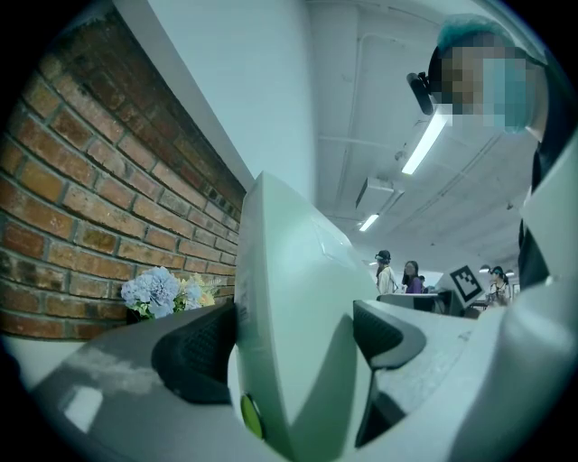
Where along the depth axis is the folder seen at column 289, row 299, counting from the camera? 8.2 cm
Distance from camera: which is greater, pixel column 374, row 179 or pixel column 245, row 161? Pixel column 374, row 179
If I'm looking through this camera, how far away is pixel column 292, row 245? 10.8 cm
distance camera pixel column 310, row 195 201.5 cm
So how far away from us is pixel column 181, row 235 in this picture? 39.0 cm
Is distance camera to pixel column 312, row 317 smaller than 6 cm? Write 1 for yes and 0 for no. 0
